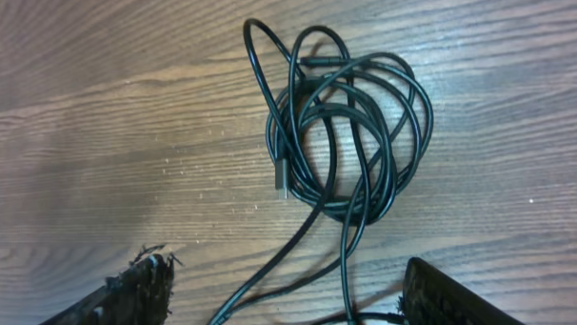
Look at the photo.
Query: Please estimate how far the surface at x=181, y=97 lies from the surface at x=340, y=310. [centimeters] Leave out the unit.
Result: 22.5
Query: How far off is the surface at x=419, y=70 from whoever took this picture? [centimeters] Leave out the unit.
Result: 21.3
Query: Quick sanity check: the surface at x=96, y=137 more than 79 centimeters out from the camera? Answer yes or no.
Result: no
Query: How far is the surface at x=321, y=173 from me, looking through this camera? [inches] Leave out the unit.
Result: 9.5
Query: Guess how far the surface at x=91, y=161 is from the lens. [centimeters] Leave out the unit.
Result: 32.1
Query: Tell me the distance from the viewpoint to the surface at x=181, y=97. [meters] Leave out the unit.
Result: 0.280
